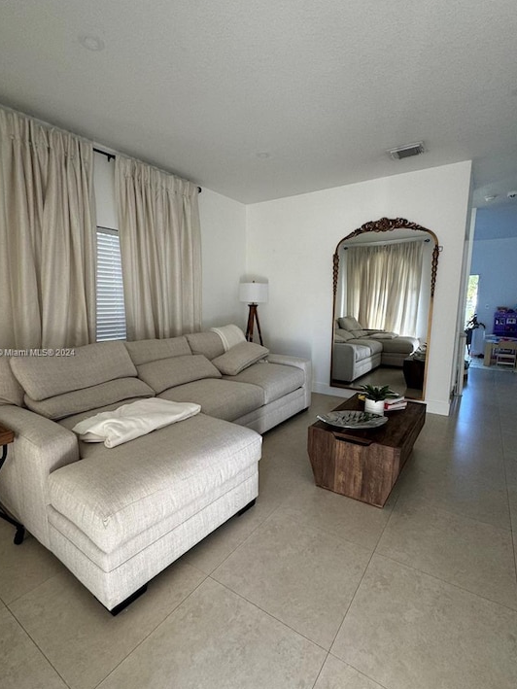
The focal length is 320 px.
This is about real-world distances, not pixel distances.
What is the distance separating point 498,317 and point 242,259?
551cm

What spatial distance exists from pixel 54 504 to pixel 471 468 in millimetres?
2671

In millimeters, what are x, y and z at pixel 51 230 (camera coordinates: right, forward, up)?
(-1577, 2484, 864)

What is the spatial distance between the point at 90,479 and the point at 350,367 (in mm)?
3311

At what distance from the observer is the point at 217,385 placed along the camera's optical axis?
8.95 ft

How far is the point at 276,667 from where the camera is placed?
107 cm

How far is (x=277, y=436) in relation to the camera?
2890 mm

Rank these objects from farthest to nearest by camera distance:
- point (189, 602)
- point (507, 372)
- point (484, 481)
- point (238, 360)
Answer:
point (507, 372) → point (238, 360) → point (484, 481) → point (189, 602)

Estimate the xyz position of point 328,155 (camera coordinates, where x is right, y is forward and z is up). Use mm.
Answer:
(657, 3046, 1753)

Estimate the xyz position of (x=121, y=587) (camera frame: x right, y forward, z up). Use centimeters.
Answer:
(-53, 122, -94)

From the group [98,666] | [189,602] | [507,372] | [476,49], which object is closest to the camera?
[98,666]

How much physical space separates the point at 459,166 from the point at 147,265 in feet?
10.5

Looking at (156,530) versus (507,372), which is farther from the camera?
(507,372)

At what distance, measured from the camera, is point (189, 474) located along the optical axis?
1428 mm

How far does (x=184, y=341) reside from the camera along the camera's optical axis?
3172 mm

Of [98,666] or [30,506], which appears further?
[30,506]

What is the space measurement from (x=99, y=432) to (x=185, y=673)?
1.06 m

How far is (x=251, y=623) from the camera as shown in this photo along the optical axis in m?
1.22

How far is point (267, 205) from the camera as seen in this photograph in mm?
4498

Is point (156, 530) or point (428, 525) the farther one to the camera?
point (428, 525)

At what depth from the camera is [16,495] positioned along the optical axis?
1598mm

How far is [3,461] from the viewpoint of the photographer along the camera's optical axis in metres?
1.51

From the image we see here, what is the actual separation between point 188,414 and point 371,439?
113cm
